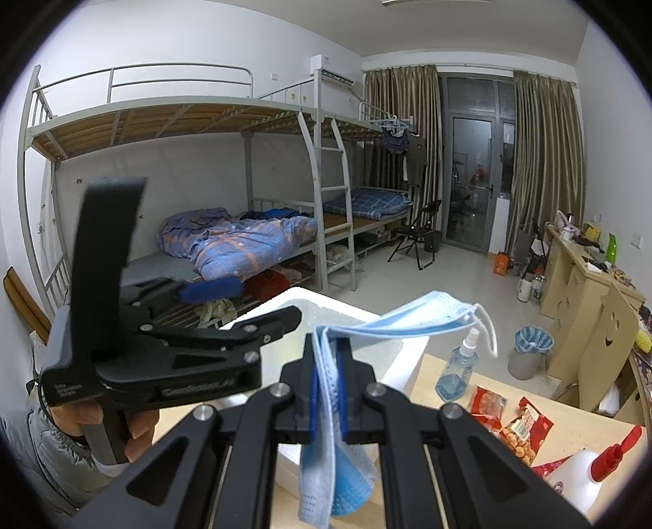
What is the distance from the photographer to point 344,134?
2626mm

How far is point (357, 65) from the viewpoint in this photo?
2923 mm

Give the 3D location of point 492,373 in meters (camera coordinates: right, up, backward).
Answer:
(1.033, -0.599, -1.216)

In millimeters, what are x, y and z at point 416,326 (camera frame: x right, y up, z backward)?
(47, -26, -123)

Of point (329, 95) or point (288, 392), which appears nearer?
point (288, 392)

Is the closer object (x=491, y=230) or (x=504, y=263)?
(x=504, y=263)

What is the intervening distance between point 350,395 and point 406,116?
3.877 m

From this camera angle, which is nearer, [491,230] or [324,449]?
[324,449]

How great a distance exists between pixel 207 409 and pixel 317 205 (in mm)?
1681

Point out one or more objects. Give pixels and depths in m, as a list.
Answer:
- wooden table (428, 381): 0.362 m
- bunk-bed (244, 134): 2.133 m

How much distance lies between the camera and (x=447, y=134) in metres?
2.819

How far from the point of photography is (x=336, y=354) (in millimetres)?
105

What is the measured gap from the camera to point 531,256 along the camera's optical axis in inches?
82.01

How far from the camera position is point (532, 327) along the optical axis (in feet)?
3.731

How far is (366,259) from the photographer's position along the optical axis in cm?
289.2

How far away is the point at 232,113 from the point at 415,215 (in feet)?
9.246

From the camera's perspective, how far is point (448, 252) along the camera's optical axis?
3.146m

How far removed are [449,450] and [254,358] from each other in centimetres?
9.1
